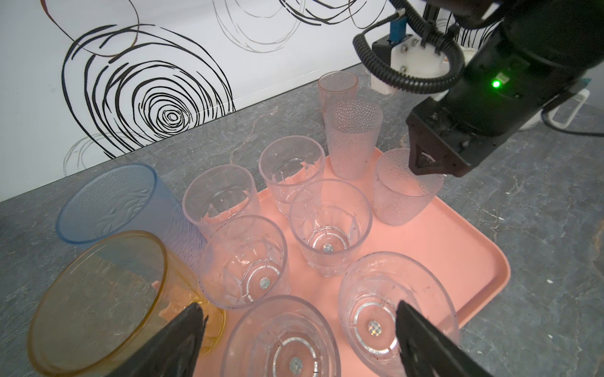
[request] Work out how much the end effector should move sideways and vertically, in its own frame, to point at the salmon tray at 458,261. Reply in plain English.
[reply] It's 195 millimeters to the right and 99 millimeters down.
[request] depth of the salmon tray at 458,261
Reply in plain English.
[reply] 258 millimeters, roughly.
